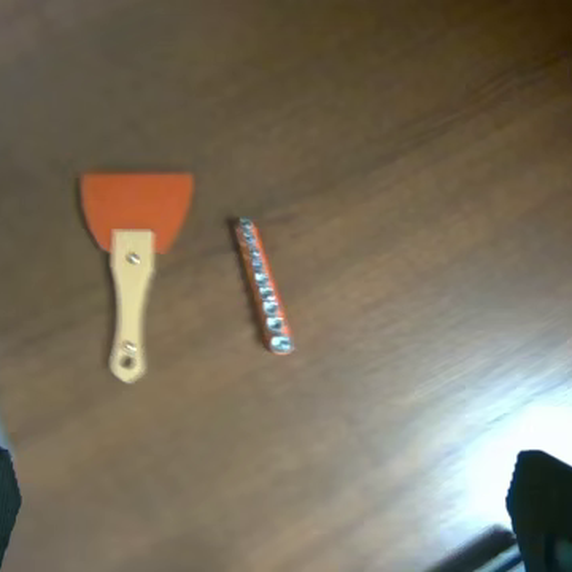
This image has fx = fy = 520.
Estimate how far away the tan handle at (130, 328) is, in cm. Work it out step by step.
Physical size ≈ 12.8 cm
Endpoints: (130, 382), (132, 231)
Size in pixels = √((132 - 130)² + (382 - 231)²) = 151 px
Distance from the camera = focal length × physical size / size in pixels = 520 × 12.8 / 151 = 44.1 cm
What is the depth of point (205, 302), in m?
0.451
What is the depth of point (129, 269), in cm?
43.9
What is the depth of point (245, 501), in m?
0.423
